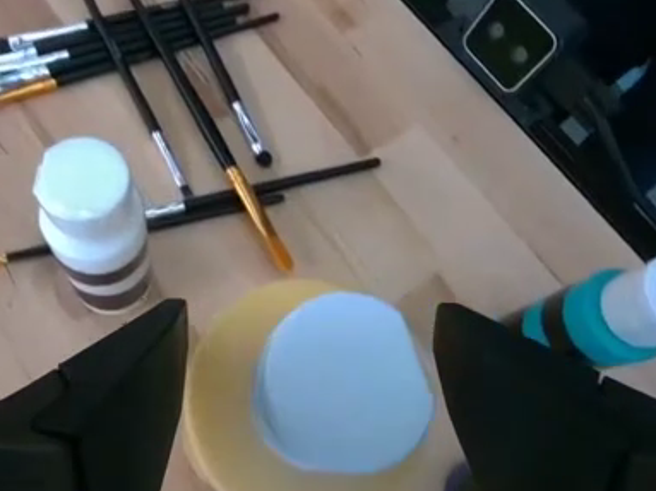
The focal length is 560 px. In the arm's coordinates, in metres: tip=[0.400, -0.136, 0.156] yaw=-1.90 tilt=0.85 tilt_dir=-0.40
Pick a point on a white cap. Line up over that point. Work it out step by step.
White cap: at (624, 312)
Spot straight below the gripper: (318, 338)
Offset right in the picture ≈ 0.113 m
Offset up in the picture ≈ 0.031 m
Picture right, in the arm's axes = (cos(yaw), sin(yaw)) = (cos(-1.90), sin(-1.90)) = (-0.323, -0.946)
Picture up, in the arm's axes = (-sin(yaw), cos(yaw)) = (0.946, -0.323)
Move = offset right * picture right + offset up * picture up = 0.113 * (-0.323, -0.946) + 0.031 * (0.946, -0.323) = (-0.007, -0.117) m
New position = tip + move = (0.400, -0.136) + (-0.007, -0.117) = (0.393, -0.253) m
Length of the move = sqrt((-0.007)^2 + (-0.117)^2) = 0.117 m
Lined up already (within 0.02 m)? 0.117 >= 0.02, so no
